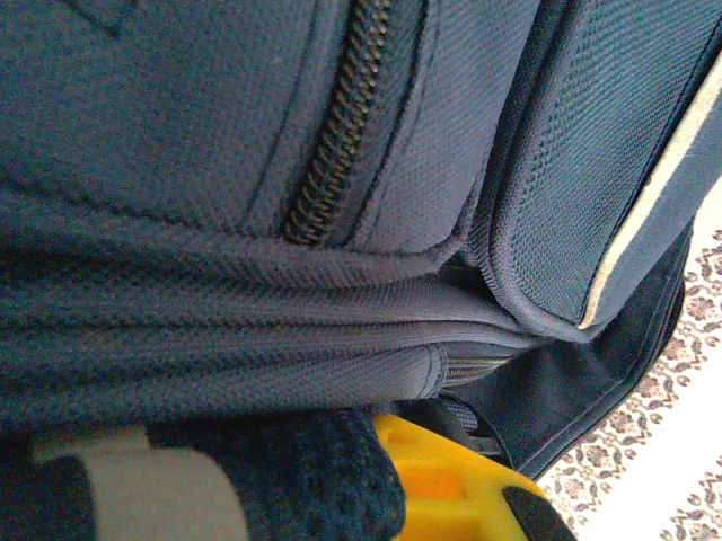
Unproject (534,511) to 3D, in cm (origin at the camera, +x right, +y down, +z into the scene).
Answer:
(2.4, 3.1, 5.8)

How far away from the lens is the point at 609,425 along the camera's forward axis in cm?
60.4

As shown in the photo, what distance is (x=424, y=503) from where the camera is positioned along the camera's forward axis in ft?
0.198

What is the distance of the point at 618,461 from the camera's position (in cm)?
59.2

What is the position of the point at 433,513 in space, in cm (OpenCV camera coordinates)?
(1.1, 3.2, 5.9)

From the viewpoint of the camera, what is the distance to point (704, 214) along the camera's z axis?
557 millimetres

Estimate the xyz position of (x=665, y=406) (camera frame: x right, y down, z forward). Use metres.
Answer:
(0.400, 0.170, 0.564)

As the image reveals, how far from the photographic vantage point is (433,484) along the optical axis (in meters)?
0.072

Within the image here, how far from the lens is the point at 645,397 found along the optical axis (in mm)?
579

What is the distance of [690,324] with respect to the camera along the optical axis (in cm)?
55.6

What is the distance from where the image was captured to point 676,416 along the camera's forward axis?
0.556m

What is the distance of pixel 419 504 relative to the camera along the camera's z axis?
0.060 m
